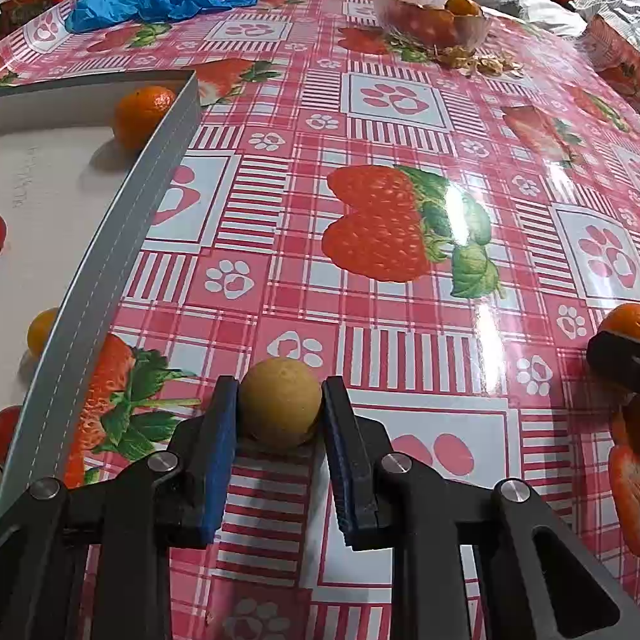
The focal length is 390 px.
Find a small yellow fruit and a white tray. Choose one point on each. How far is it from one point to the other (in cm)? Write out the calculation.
Small yellow fruit: pixel (278, 391), depth ~ 10.7 cm
White tray: pixel (35, 156), depth ~ 20.0 cm
Offset in the image plane ~ 18.9 cm
Depth offset = 20.0 - 10.7 = 9.3 cm
Total distance = sqrt(offset in the image plane**2 + depth offset**2) = sqrt(18.9**2 + 9.3**2) = 21.1 cm
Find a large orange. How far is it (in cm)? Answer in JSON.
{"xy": [141, 109], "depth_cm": 17.4}
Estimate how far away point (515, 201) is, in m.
0.189
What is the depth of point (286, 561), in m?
0.098
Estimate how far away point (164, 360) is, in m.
0.135
